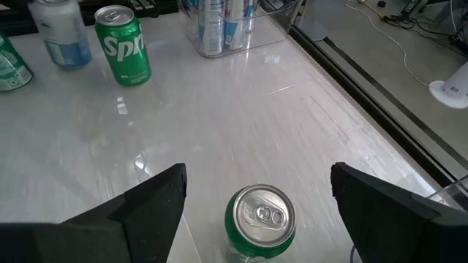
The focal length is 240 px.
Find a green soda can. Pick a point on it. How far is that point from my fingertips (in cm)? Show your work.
Where the fingertips would meet: at (261, 172), depth ≈ 10.9 cm
Green soda can: at (260, 214), depth ≈ 20.4 cm
Ahead = object depth − fingertip depth = 20.4 − 10.9 = 9.5 cm
Right of the fingertips ≈ 0.9 cm
Down from the fingertips ≈ 5.2 cm
Distance = √(ahead² + right² + down²) = √(9.5² + 0.9² + 5.2²) = 10.9 cm
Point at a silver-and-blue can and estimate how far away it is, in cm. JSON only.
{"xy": [55, 14], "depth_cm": 37.5}
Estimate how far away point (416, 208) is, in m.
0.063
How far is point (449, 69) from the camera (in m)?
2.202
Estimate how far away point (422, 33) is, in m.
2.591
